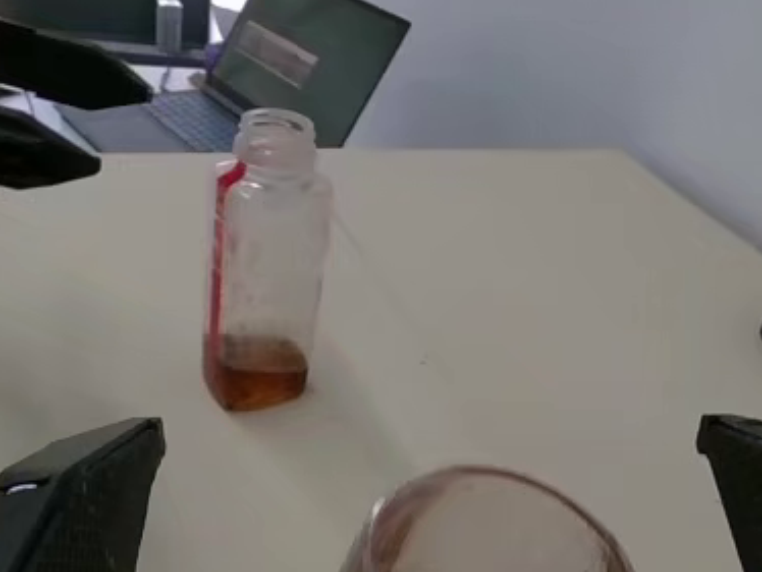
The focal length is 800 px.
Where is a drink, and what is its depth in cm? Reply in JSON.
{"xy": [251, 371], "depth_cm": 42.7}
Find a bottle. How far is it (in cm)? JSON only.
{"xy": [269, 239], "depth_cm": 38.3}
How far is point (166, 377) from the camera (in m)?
0.46
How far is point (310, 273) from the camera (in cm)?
40.7
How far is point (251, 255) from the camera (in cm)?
38.7
